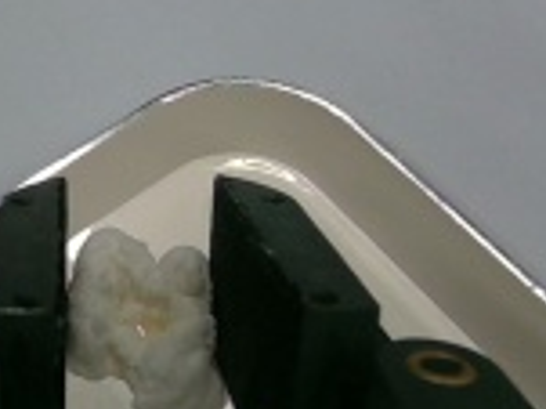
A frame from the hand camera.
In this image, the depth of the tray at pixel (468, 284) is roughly 6.2 in.
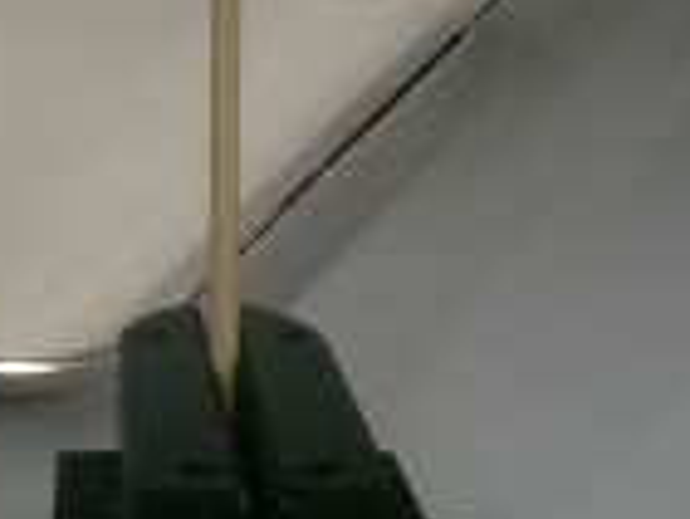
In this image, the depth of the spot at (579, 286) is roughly 7.2 in.
